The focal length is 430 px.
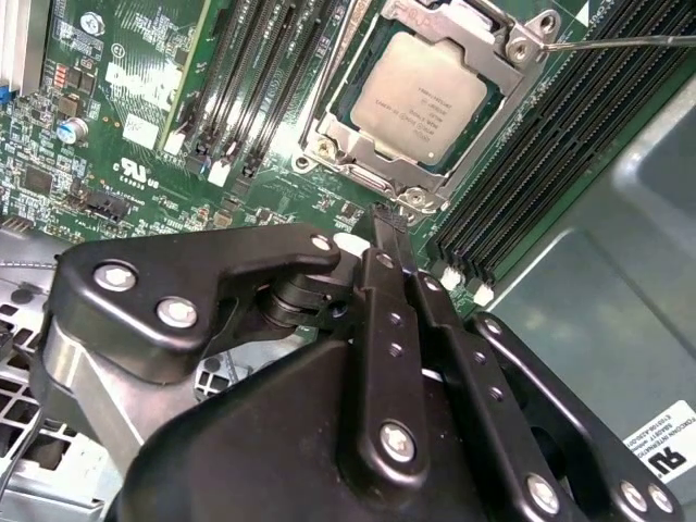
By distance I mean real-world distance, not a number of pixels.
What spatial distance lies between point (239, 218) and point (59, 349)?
138 mm

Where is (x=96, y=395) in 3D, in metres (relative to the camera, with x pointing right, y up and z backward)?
(-0.040, -0.022, -0.068)

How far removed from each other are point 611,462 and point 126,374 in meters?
0.095

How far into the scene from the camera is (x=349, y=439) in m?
0.063

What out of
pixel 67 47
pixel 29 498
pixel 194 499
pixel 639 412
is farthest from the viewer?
pixel 29 498

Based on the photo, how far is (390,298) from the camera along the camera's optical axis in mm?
102

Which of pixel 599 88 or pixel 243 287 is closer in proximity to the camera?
pixel 243 287

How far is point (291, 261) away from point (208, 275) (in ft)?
0.080

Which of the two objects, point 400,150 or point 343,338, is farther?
point 400,150

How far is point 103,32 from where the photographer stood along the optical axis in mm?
161

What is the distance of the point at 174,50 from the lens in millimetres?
164

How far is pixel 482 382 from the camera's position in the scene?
87 millimetres

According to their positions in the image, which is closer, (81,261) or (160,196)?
(81,261)

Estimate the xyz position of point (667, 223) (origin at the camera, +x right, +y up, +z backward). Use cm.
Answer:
(11.8, 1.2, -15.6)

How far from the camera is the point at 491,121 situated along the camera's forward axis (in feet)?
0.581

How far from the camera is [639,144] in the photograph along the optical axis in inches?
7.16

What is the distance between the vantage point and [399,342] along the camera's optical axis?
0.087 metres

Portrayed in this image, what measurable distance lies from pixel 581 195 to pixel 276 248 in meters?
0.159

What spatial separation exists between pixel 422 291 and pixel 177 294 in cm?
6.9

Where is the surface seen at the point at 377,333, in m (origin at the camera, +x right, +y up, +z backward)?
(0.006, -0.015, -0.085)

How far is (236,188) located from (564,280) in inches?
5.99

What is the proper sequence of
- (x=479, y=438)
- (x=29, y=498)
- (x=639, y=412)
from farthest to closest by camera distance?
(x=29, y=498), (x=639, y=412), (x=479, y=438)

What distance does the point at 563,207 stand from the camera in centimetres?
20.0
